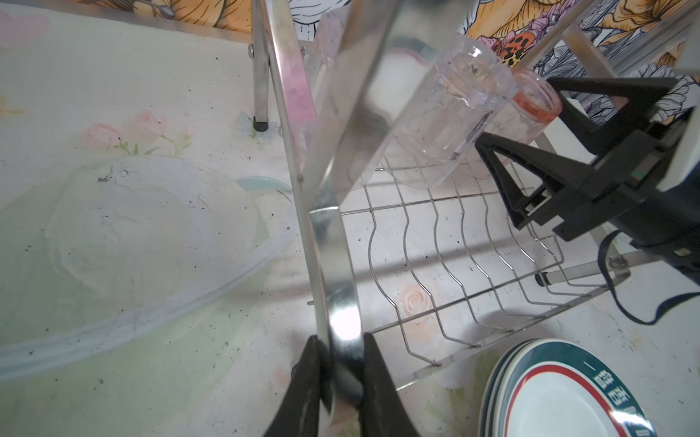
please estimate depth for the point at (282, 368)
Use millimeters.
Approximately 190 mm.
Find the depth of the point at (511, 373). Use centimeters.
Approximately 20.6 cm.
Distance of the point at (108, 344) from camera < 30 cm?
Yes.
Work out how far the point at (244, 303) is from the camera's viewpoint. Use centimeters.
Approximately 19.9 cm.
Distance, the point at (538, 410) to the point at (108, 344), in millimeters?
Approximately 358 mm.
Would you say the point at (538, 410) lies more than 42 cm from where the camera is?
No.
